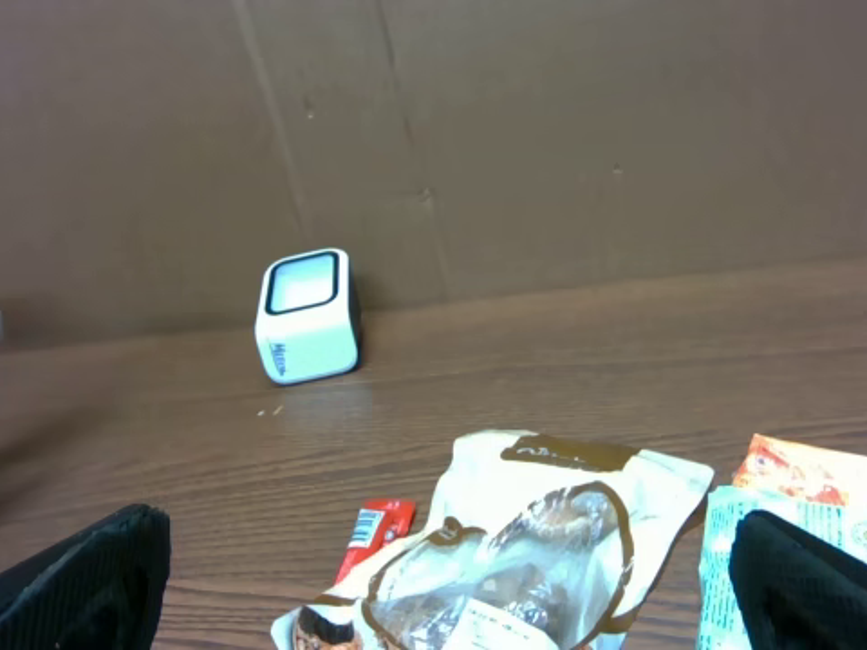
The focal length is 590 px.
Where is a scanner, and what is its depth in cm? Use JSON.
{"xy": [309, 316], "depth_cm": 53.2}
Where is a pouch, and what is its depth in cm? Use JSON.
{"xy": [550, 524], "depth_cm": 30.0}
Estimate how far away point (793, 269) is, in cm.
55.6
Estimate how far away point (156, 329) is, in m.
0.774
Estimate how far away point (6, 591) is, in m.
0.065
